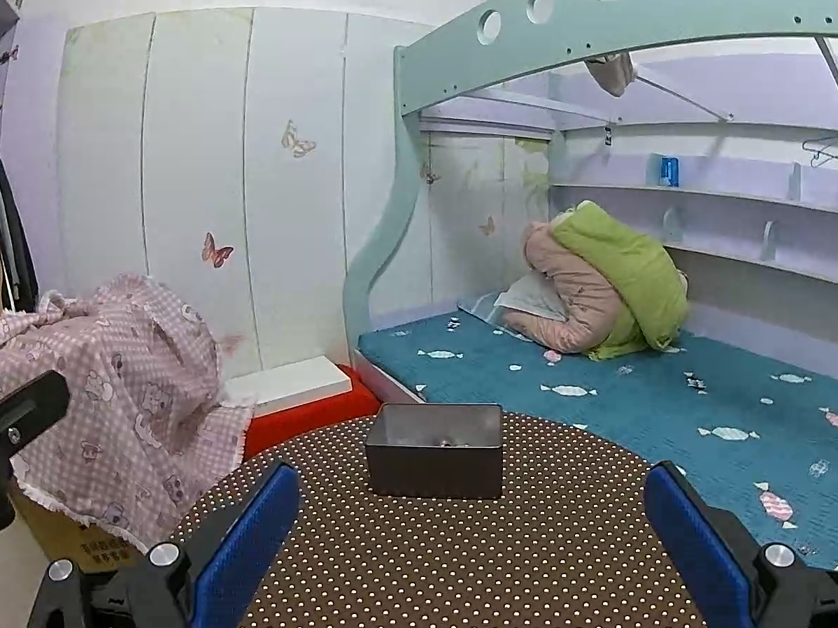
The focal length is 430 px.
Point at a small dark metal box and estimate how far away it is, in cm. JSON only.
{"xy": [435, 459], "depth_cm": 42.7}
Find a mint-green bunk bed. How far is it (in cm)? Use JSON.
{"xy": [682, 22], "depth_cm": 60.2}
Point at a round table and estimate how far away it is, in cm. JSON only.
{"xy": [458, 589], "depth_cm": 32.6}
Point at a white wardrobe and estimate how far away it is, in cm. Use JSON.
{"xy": [206, 169], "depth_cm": 124.6}
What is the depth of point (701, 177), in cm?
151.4
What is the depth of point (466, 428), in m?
0.461
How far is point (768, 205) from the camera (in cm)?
127.8
